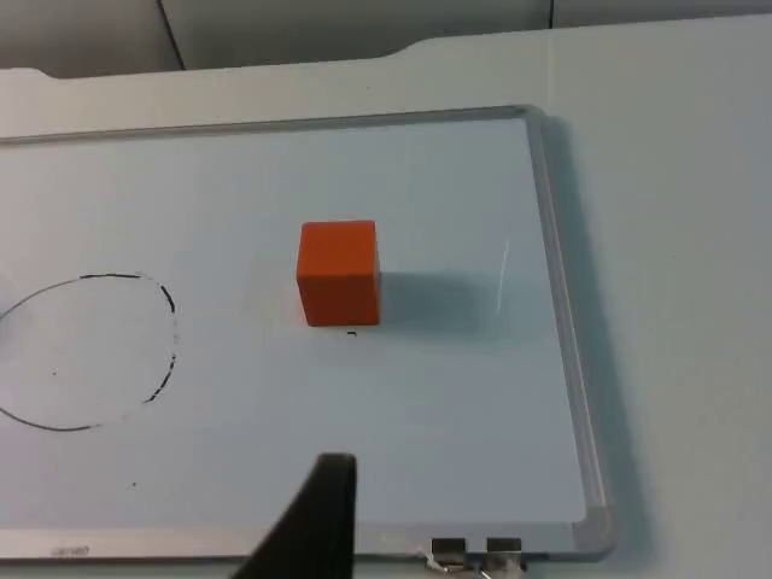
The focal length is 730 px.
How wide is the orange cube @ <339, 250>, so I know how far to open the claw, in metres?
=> Maybe 0.05 m.
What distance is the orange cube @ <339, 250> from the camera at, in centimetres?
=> Close to 46 cm.
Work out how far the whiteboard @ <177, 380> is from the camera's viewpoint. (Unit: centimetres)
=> It's about 48 cm away.
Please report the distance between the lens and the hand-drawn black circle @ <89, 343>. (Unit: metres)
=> 0.50 m, roughly.
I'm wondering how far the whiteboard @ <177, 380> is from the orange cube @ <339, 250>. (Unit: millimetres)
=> Straight line: 135 mm.
